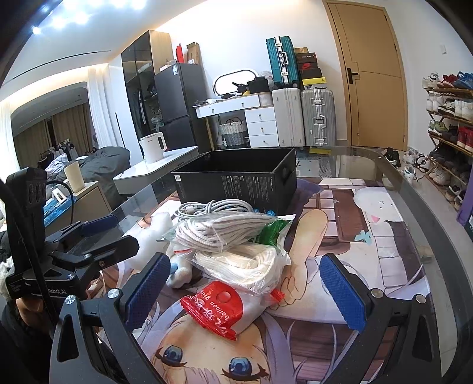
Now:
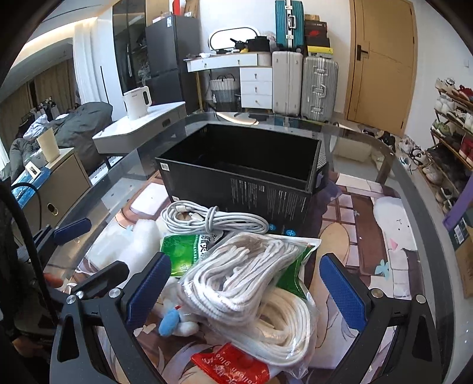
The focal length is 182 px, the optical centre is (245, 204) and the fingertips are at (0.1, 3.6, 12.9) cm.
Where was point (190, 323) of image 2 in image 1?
[183, 268]
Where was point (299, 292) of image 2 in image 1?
[273, 245]
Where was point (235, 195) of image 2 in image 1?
[226, 189]
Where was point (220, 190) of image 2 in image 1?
[215, 188]
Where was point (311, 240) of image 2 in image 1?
[287, 217]
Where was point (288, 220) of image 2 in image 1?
[266, 201]
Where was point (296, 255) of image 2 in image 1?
[268, 220]
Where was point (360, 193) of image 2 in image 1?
[341, 188]
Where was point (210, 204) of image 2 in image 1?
[210, 202]
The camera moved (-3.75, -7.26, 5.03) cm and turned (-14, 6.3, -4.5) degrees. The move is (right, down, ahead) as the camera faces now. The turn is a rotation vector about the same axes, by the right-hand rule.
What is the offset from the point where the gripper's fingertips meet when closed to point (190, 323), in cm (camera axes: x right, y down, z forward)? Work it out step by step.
Same point in image 1: (183, 268)
Lens distortion: too large to triangulate
Estimated depth: about 10.9 cm
Right of the camera: about -4.1 cm
Down from the camera: about 8.8 cm
From the fingertips = (right, down, depth) - fingertips = (-4.1, 8.8, 10.9) - (0.1, 3.6, 12.9) = (-4.2, 5.2, -2.0) cm
Would the fingertips close on that exact spot? no
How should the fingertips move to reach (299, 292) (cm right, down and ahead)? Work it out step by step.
Same point in image 1: (273, 245)
Lens distortion: too large to triangulate
Estimated depth: about 13.1 cm
Right of the camera: about 4.4 cm
Down from the camera: about 7.1 cm
From the fingertips = (right, down, depth) - fingertips = (4.4, 7.1, 13.1) - (0.1, 3.6, 12.9) = (4.3, 3.5, 0.2) cm
Would the fingertips close on that exact spot? no
